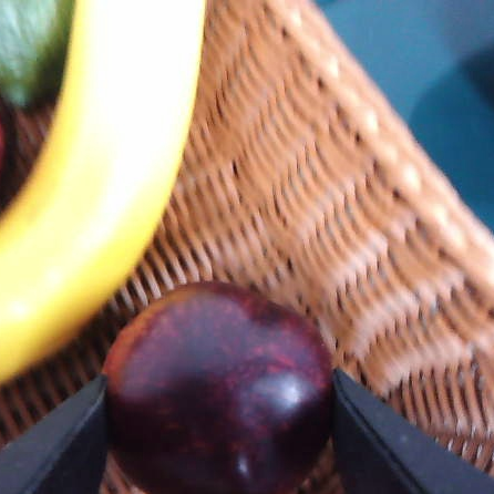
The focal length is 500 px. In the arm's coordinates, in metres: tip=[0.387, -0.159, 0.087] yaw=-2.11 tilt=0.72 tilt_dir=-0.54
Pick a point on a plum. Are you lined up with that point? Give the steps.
Plum: pixel (219, 400)
Where the gripper would land if lowered straight down: (226, 387)
Error right in the picture ≈ -0.001 m
Error up in the picture ≈ -0.005 m
Picture right, in the arm's axes = (cos(yaw), sin(yaw)) = (cos(-2.11), sin(-2.11)) = (-0.513, -0.858)
Picture up, in the arm's axes = (-sin(yaw), cos(yaw)) = (0.858, -0.513)
Move = error right · picture right + error up · picture up = -0.001 · (-0.513, -0.858) + (-0.005) · (0.858, -0.513) = (-0.004, 0.003) m
Goal = tip + move = (0.387, -0.159) + (-0.004, 0.003) = (0.383, -0.156) m
Length of the move = √((-0.004)² + 0.003²) = 0.005 m
Lined up (within 0.02 m)? 0.005 < 0.02, so yes
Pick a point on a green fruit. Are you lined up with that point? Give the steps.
Green fruit: pixel (16, 38)
Where the gripper would land if lowered straight down: (226, 387)
Error right in the picture ≈ -0.065 m
Error up in the picture ≈ 0.109 m
Picture right, in the arm's axes = (cos(yaw), sin(yaw)) = (cos(-2.11), sin(-2.11)) = (-0.513, -0.858)
Picture up, in the arm's axes = (-sin(yaw), cos(yaw)) = (0.858, -0.513)
Move = error right · picture right + error up · picture up = -0.065 · (-0.513, -0.858) + 0.109 · (0.858, -0.513) = (0.127, 0.000) m
Goal = tip + move = (0.387, -0.159) + (0.127, 0.000) = (0.514, -0.159) m
Length of the move = √(0.127² + 0.000²) = 0.127 m
Lined up (within 0.02 m)? 0.127 ≥ 0.02, so no
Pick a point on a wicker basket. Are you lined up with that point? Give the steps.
Wicker basket: pixel (391, 278)
Where the gripper would land if lowered straight down: (226, 387)
Error right in the picture ≈ 0.049 m
Error up in the picture ≈ 0.034 m
Picture right, in the arm's axes = (cos(yaw), sin(yaw)) = (cos(-2.11), sin(-2.11)) = (-0.513, -0.858)
Picture up, in the arm's axes = (-sin(yaw), cos(yaw)) = (0.858, -0.513)
Move = error right · picture right + error up · picture up = 0.049 · (-0.513, -0.858) + 0.034 · (0.858, -0.513) = (0.004, -0.059) m
Goal = tip + move = (0.387, -0.159) + (0.004, -0.059) = (0.391, -0.218) m
Length of the move = √(0.004² + (-0.059)²) = 0.059 m
Lined up (within 0.02 m)? 0.059 ≥ 0.02, so no
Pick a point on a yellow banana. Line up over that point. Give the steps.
Yellow banana: pixel (82, 222)
Where the gripper would land if lowered straight down: (226, 387)
Error right in the picture ≈ -0.041 m
Error up in the picture ≈ 0.047 m
Picture right, in the arm's axes = (cos(yaw), sin(yaw)) = (cos(-2.11), sin(-2.11)) = (-0.513, -0.858)
Picture up, in the arm's axes = (-sin(yaw), cos(yaw)) = (0.858, -0.513)
Move = error right · picture right + error up · picture up = -0.041 · (-0.513, -0.858) + 0.047 · (0.858, -0.513) = (0.061, 0.011) m
Goal = tip + move = (0.387, -0.159) + (0.061, 0.011) = (0.448, -0.148) m
Length of the move = √(0.061² + 0.011²) = 0.062 m
Already lined up (within 0.02 m)? 0.062 ≥ 0.02, so no
